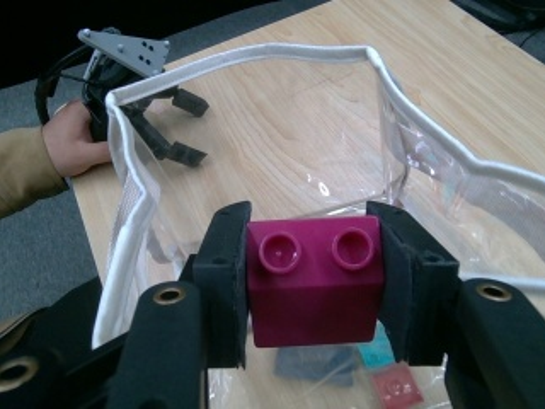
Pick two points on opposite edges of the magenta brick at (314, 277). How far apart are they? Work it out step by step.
Real size ≈ 3.4 cm
Endpoints: (312, 218), (318, 342)
Apparent size = √((318 − 312)² + (342 − 218)²) = 124 px
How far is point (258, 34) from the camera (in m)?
0.546
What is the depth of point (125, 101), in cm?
23.8
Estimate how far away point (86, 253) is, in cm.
108.7
